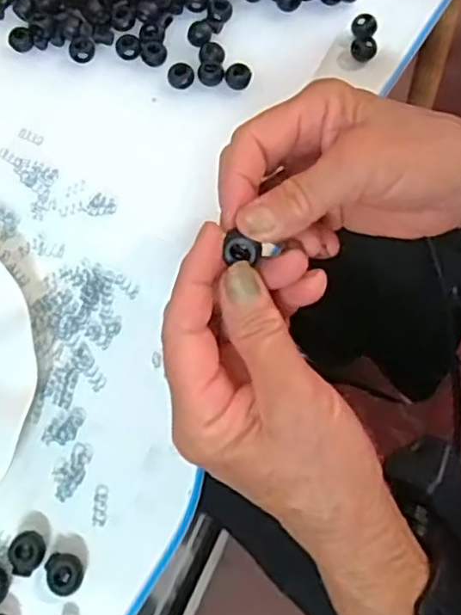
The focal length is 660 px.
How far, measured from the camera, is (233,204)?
0.292 metres

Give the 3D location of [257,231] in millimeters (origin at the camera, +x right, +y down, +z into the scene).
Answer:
(11, -35, 286)

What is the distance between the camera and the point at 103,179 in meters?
0.402

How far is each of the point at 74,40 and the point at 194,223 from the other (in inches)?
6.26

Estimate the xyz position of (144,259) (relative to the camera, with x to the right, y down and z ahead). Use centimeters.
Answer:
(-5.3, -3.2, 39.9)

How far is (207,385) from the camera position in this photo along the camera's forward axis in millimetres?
278

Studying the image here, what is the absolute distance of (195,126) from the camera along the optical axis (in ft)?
1.367

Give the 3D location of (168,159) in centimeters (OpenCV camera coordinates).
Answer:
(-4.0, -9.6, 40.9)

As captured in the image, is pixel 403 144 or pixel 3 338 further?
pixel 3 338

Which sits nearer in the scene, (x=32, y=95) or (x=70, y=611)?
(x=70, y=611)

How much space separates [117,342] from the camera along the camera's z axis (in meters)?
0.390

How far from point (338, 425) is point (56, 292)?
0.197 metres

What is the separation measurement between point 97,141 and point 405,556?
0.281m

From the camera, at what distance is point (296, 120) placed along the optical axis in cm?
29.3

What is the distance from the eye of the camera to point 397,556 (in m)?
0.295

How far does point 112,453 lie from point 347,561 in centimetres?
14.4

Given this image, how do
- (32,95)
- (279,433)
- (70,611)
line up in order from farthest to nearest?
(32,95) → (70,611) → (279,433)

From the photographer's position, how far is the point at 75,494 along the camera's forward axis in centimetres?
37.0

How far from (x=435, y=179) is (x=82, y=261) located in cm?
21.5

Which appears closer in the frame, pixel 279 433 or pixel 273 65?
pixel 279 433

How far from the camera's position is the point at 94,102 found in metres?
0.419

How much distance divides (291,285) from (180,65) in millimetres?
203

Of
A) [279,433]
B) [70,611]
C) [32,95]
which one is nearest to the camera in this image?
[279,433]
